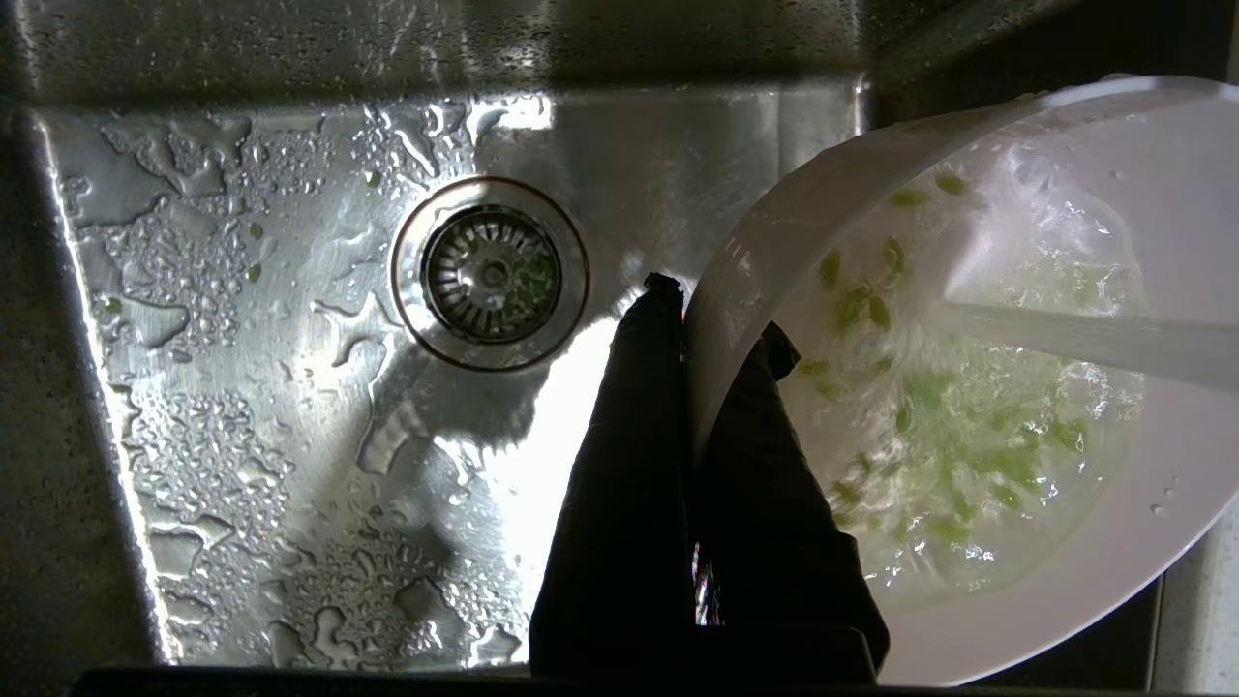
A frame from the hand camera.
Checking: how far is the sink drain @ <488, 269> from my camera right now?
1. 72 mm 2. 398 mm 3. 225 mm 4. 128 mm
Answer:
2. 398 mm
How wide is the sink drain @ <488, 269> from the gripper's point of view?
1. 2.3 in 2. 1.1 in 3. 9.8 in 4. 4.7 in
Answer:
4. 4.7 in
